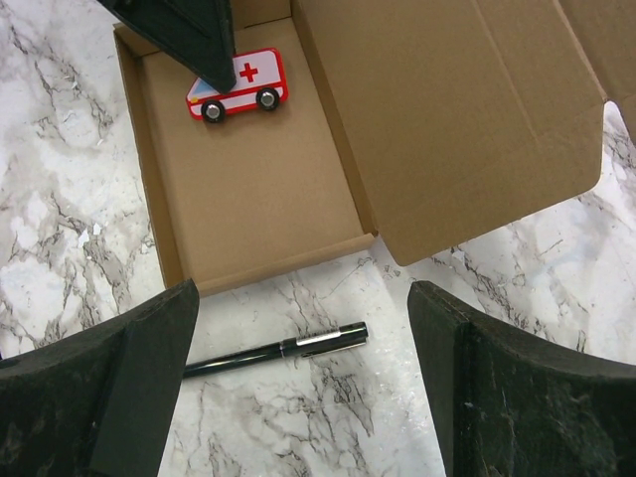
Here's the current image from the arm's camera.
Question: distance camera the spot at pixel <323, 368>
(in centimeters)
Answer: 25.4 cm.

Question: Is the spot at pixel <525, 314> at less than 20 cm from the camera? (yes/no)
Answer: No.

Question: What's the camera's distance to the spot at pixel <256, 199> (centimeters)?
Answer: Maybe 27.5 cm.

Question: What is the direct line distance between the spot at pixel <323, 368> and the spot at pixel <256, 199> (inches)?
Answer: About 4.8 in apart.

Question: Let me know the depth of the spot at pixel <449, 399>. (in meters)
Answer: Somewhere near 0.106 m.

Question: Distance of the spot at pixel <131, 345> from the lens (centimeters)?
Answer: Approximately 9.6 cm.

